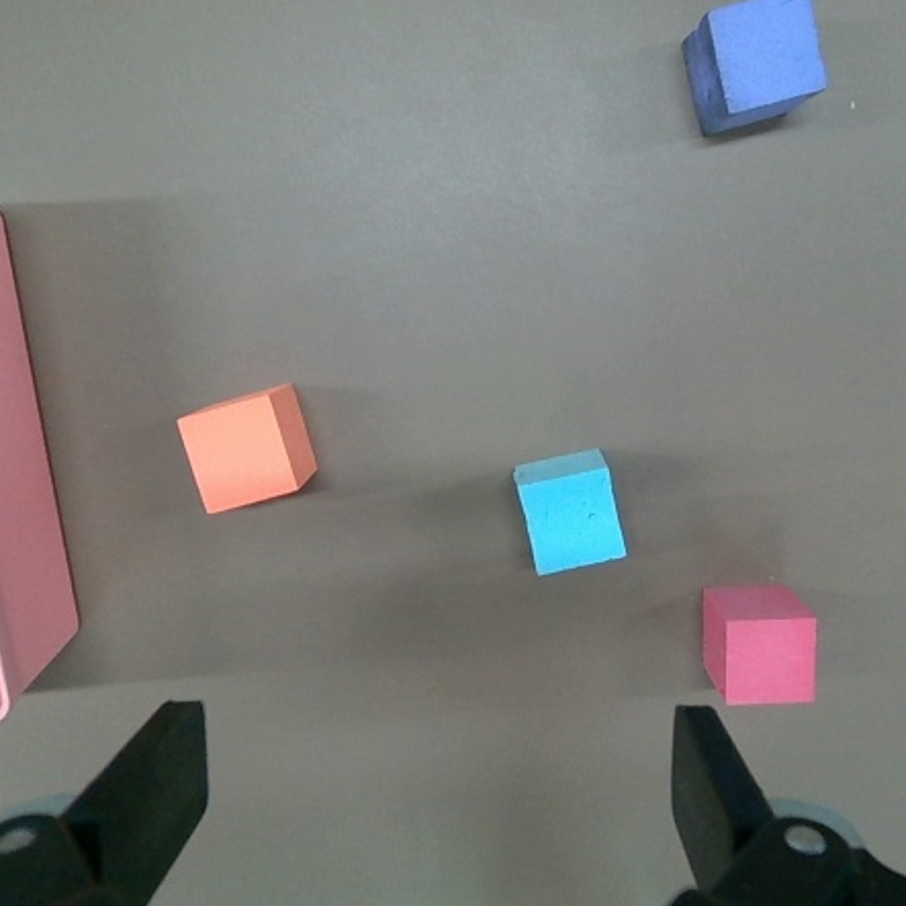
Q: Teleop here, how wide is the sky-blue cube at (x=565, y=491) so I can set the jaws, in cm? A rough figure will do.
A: ~6 cm
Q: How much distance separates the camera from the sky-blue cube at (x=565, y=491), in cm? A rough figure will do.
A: ~49 cm
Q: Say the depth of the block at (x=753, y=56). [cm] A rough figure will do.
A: ~45 cm
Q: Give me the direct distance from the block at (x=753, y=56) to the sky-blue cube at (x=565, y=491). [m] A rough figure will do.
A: ~0.28 m
